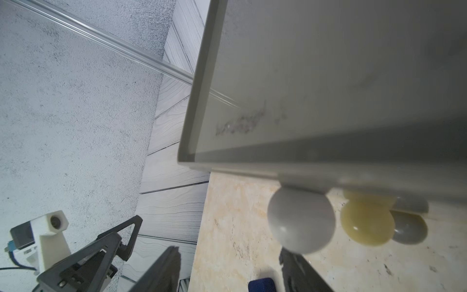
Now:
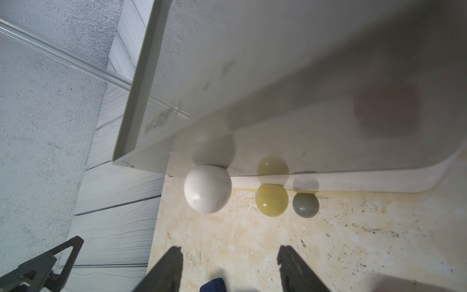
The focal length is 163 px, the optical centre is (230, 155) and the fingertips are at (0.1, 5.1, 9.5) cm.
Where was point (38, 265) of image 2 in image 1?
[109, 239]
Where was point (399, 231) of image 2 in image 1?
out of view
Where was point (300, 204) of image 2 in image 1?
[396, 225]
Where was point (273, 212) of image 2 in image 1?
[369, 241]
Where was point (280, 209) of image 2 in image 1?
[380, 240]
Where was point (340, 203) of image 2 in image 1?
[462, 230]
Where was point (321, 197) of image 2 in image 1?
[428, 218]
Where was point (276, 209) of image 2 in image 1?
[374, 238]
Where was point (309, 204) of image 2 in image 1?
[412, 228]
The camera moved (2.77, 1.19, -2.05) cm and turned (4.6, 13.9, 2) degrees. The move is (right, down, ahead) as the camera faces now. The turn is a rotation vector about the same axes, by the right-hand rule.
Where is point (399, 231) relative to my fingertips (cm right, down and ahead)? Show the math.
In image 1: out of view, so can't triangulate
Depth ≈ 15.5 cm
Right of the camera ≈ 16.1 cm
Down from the camera ≈ 6.7 cm
Offset = (right, down, depth) − fingertips = (16.1, 6.7, 15.5) − (0.1, 5.1, 9.5) = (16.0, 1.6, 6.0) cm
Would closing now pinch that exact spot? no
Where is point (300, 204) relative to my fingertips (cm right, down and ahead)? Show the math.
In image 1: (396, 225)
Lens distortion: small
Corrected for the turn = (396, 225) rotated by (-4.6, -13.9, -2) degrees = (336, 222)
Disparity in x = 336 − 300 = 36 px
Pixels from centre = 336 − 230 = 106 px
Depth = (focal length × move right − pixels from centre × move ahead) / disparity = (163 × 2.77 − 106 × (-2.05)) / 36 = (451.51 − (-217.3)) / 36 = 668.81 / 36 = 18.6 cm
Right of the camera ≈ 7.9 cm
Down from the camera ≈ 5.2 cm
Offset = (right, down, depth) − fingertips = (7.9, 5.2, 18.6) − (0.1, 5.1, 9.5) = (7.8, 0.1, 9.1) cm
Would closing now pinch that exact spot? no
